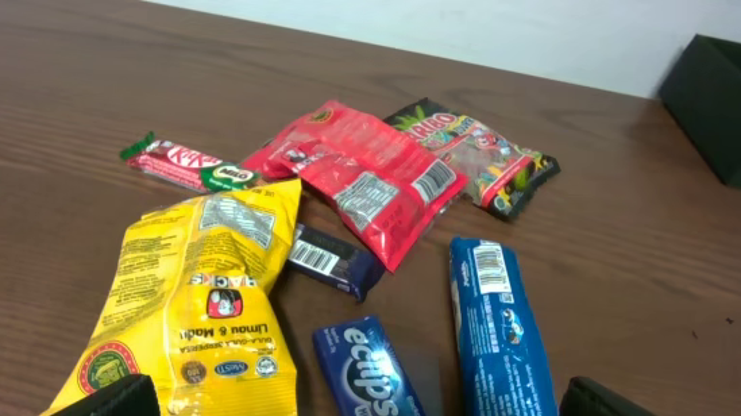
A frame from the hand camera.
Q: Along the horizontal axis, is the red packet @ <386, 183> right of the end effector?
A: Yes.
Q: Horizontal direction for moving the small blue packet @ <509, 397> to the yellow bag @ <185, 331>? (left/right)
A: Left.
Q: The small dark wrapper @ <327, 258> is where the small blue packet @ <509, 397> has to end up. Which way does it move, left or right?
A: Left.
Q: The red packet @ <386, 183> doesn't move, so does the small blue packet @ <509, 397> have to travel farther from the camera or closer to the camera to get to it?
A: Farther.
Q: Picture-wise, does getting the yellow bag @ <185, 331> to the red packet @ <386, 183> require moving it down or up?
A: Up.
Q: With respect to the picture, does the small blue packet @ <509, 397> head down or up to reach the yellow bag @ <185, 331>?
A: Up.
